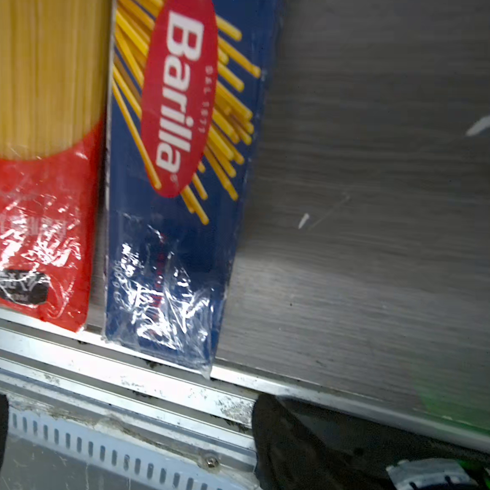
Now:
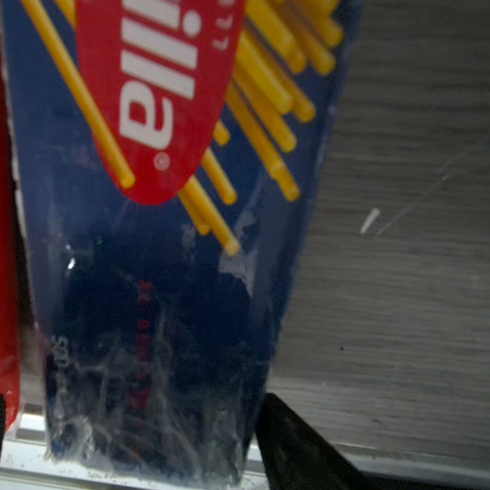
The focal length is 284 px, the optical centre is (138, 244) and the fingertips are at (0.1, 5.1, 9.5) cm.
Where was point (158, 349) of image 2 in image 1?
[170, 274]
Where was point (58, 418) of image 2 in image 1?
[112, 309]
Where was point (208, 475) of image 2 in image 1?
[192, 354]
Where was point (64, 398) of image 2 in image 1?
[117, 297]
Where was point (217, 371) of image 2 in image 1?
[197, 287]
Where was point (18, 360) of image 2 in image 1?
[89, 290]
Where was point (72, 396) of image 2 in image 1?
[121, 296]
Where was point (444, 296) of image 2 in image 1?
[356, 274]
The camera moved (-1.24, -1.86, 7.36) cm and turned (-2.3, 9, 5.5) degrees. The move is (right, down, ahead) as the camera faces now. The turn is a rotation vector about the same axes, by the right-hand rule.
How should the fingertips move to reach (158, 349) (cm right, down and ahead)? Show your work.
Match in image 1: (170, 274)
Lens distortion: small
Corrected for the turn = (170, 274) rotated by (2.3, -9, -5.5) degrees = (127, 261)
Parallax in y = 261 - 349 = -88 px
Pixels from centre = 261 - 244 = 17 px
Depth = (focal length · move down - pixels from centre · move ahead) / parallax = (284 · (-1.86) - 17 · 7.36) / (-88) = (-528.24 - 125.12) / (-88) = -653.36 / (-88) = 7.4 cm
Right of the camera = (x - centre x) · depth / focal length = (158 - 138) · 7.4 / 284 = 0.5 cm
Down from the camera = (y - centre y) · depth / focal length = (349 - 244) · 7.4 / 284 = 2.7 cm
From the fingertips = (right, down, depth) - fingertips = (0.5, 2.7, 7.4) - (0.1, 5.1, 9.5) = (0.4, -2.4, -2.1) cm
Is that point where the fingertips would close? no
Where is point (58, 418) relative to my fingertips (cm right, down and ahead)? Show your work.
Match in image 1: (112, 309)
Lens distortion: small
Corrected for the turn = (112, 309) rotated by (2.3, -9, -5.5) degrees = (72, 303)
Parallax in y = 303 - 418 = -115 px
Pixels from centre = 303 - 244 = 59 px
Depth = (focal length · move down - pixels from centre · move ahead) / parallax = (284 · (-1.86) - 59 · 7.36) / (-115) = (-528.24 - 434.24) / (-115) = -962.48 / (-115) = 8.4 cm
Right of the camera ≈ -2.4 cm
Down from the camera ≈ 4.8 cm
From the fingertips = (right, down, depth) - fingertips = (-2.4, 4.8, 8.4) - (0.1, 5.1, 9.5) = (-2.5, -0.3, -1.1) cm
Is that point where the fingertips would close? maybe
